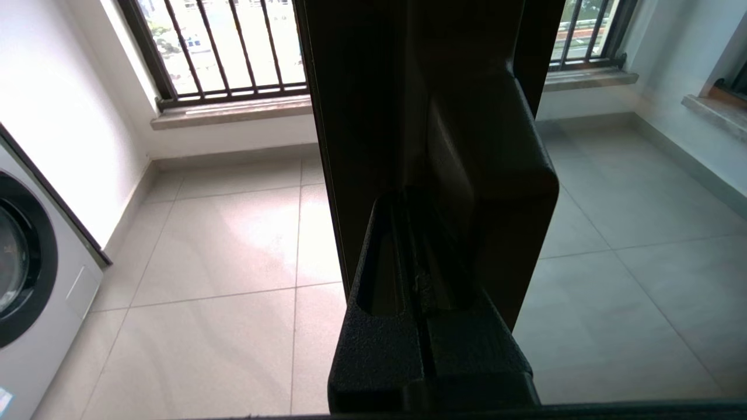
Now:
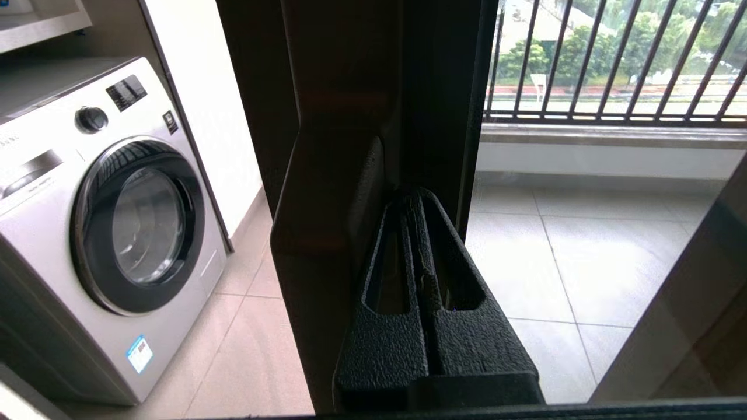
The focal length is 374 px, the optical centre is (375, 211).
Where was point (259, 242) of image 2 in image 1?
[142, 249]
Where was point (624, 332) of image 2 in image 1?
hidden
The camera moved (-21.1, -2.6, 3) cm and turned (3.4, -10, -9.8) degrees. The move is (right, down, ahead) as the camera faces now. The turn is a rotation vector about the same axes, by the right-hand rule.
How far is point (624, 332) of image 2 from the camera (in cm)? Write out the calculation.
Match in image 1: hidden, so can't triangulate
Depth by eye ≈ 135.0 cm
